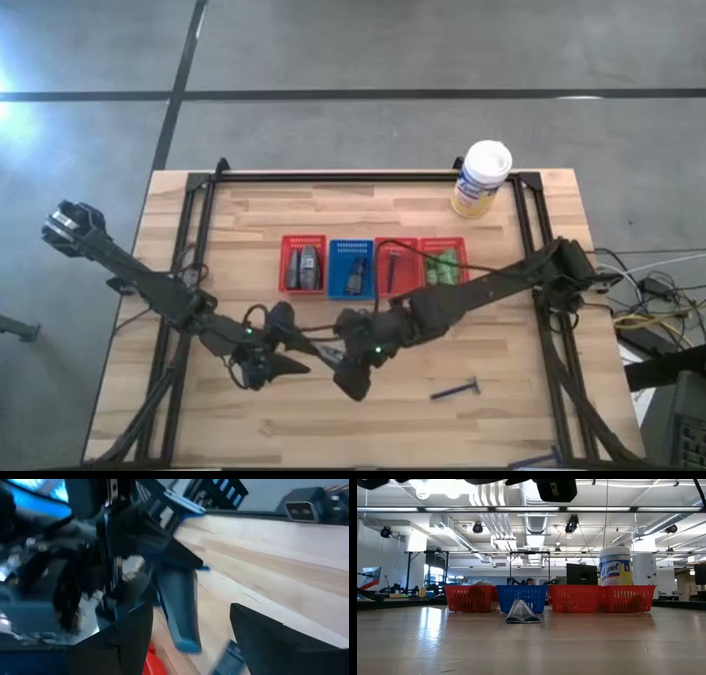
What is the depth gap between the gripper fingertips and the roll-on seen at (179, 609), along the approach direction only? A rough figure will do.

2 cm

need the TCP aimed at the roll-on seen at (179, 609), camera frame up or down?

Down

